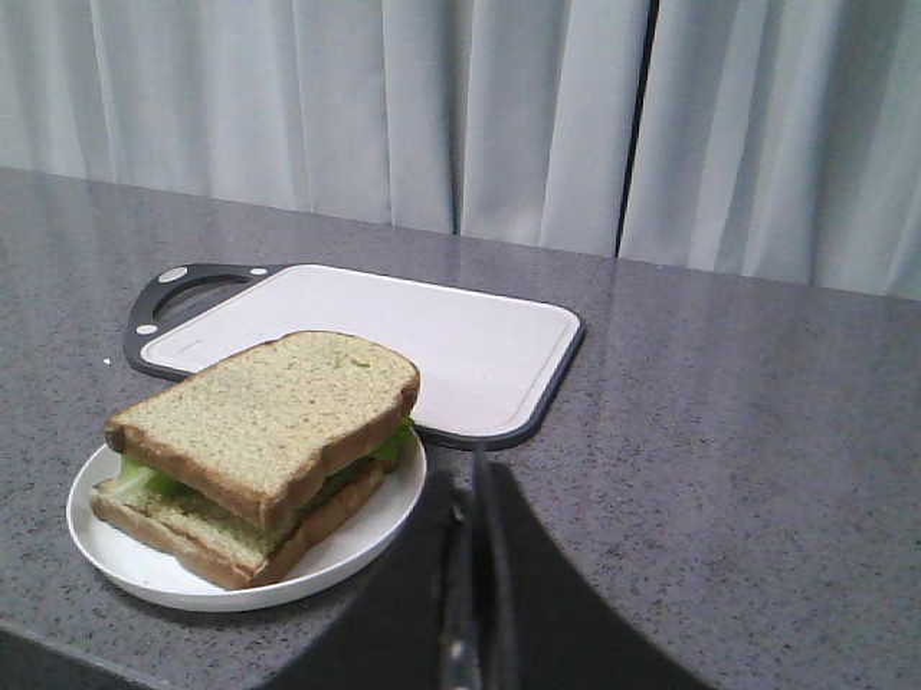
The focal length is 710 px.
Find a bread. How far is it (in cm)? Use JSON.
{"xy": [253, 430], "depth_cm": 34.5}
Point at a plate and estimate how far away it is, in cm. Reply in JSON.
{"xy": [148, 574], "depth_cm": 33.8}
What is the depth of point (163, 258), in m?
0.746
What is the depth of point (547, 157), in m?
0.806
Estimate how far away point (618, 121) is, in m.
0.746
